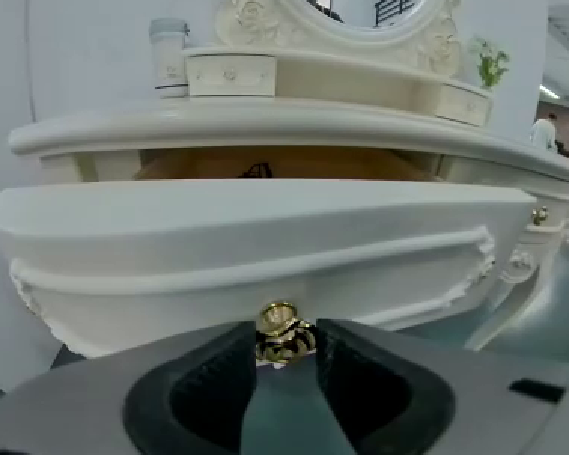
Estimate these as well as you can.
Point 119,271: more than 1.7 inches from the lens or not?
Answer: Yes
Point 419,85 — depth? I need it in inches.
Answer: 18.3 inches
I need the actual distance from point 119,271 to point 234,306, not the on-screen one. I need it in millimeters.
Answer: 57 millimeters
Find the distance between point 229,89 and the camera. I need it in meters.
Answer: 0.377 meters
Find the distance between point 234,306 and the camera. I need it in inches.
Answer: 4.2 inches
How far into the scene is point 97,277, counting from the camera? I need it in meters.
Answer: 0.090 meters
